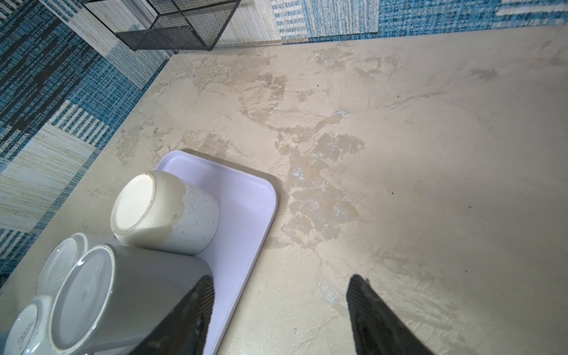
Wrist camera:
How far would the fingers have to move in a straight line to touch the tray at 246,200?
around 0.19 meters
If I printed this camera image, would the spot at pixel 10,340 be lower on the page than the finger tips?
yes
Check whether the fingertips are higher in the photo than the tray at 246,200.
no
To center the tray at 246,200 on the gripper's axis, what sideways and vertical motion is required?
0.05 meters left, 0.07 meters down
